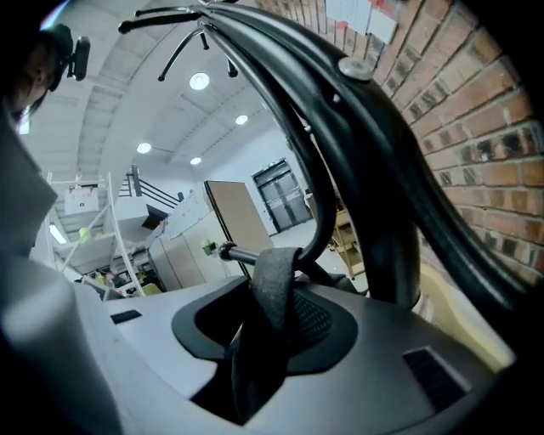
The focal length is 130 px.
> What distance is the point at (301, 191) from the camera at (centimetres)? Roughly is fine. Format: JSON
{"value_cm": 492}
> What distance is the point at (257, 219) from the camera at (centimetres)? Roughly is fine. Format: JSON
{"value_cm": 207}
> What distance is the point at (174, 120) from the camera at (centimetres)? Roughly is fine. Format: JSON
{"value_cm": 318}
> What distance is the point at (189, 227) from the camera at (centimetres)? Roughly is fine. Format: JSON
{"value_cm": 164}
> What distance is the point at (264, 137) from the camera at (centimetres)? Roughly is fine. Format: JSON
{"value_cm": 485}
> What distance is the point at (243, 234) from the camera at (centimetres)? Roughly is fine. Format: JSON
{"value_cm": 166}
